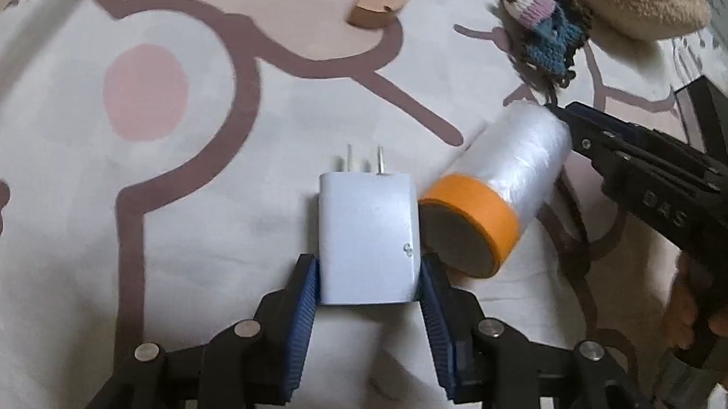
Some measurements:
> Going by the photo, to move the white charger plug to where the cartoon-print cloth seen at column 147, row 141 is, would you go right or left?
Left
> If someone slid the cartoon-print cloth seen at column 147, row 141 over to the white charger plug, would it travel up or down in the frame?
Down
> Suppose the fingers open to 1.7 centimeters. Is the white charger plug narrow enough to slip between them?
No
